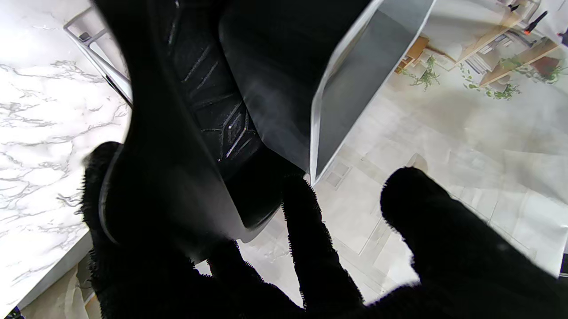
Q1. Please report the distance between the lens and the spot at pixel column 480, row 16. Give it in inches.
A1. 41.7 in.

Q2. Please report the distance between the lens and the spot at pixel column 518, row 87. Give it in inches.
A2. 37.3 in.

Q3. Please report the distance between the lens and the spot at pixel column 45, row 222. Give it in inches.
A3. 14.8 in.

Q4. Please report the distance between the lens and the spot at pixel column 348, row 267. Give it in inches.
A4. 24.8 in.

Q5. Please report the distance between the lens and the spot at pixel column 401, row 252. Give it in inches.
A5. 25.6 in.

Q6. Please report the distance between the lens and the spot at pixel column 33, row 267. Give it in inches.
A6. 16.5 in.

